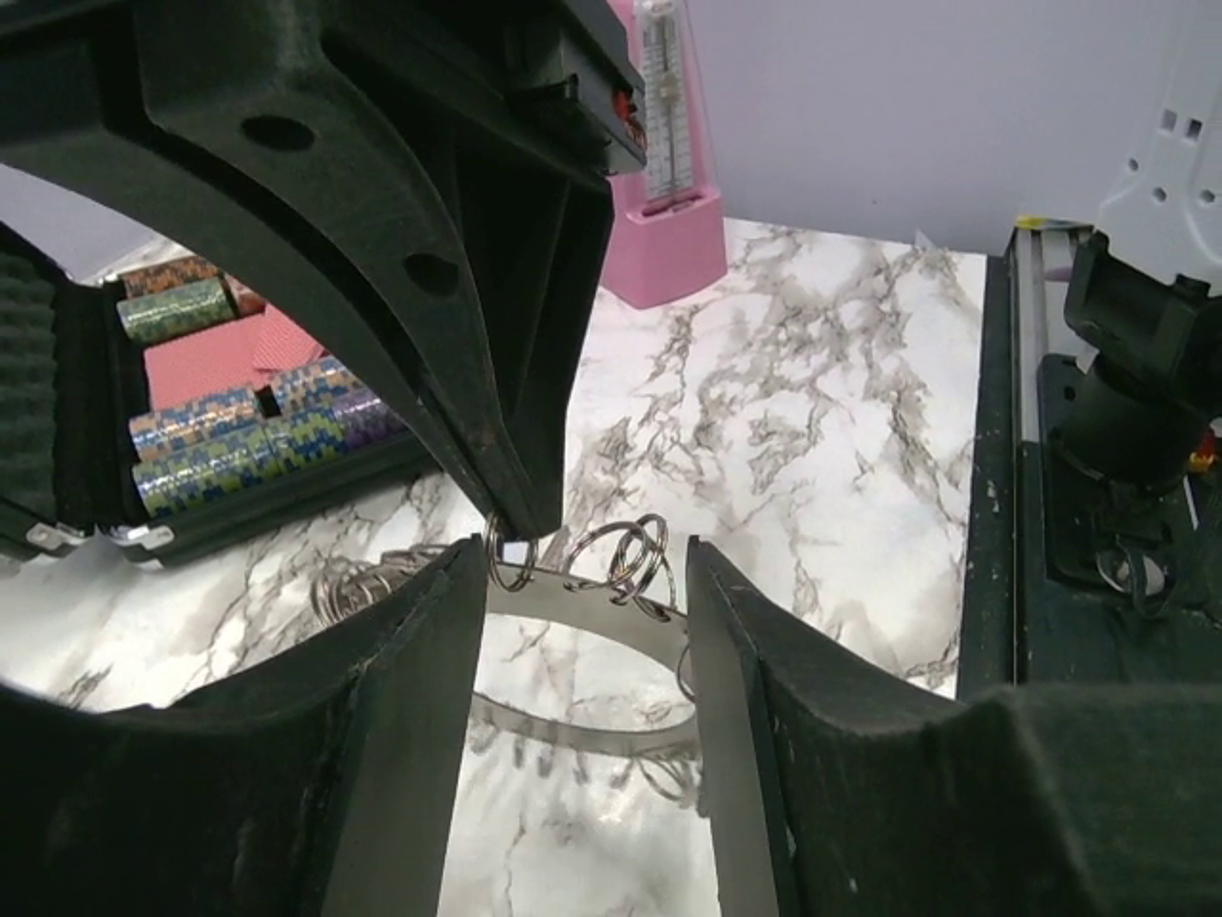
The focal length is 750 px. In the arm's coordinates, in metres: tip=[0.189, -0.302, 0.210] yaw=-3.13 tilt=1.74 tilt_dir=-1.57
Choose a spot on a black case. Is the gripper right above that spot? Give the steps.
Black case: at (73, 386)
Where the gripper would land: (626, 911)
Error right in the picture ≈ -0.329 m
Error up in the picture ≈ 0.269 m
Picture right, in the arm's axes = (cos(yaw), sin(yaw)) = (cos(-3.13), sin(-3.13)) = (-1.000, -0.012)
Picture up, in the arm's axes = (-sin(yaw), cos(yaw)) = (0.012, -1.000)
Move = error right * picture right + error up * picture up = -0.329 * (-1.000, -0.012) + 0.269 * (0.012, -1.000) = (0.332, -0.265) m
Goal = tip + move = (0.189, -0.302) + (0.332, -0.265) = (0.521, -0.567) m
Length of the move = sqrt(0.332^2 + (-0.265)^2) = 0.425 m
Lined up (within 0.02 m)? 0.425 >= 0.02, so no
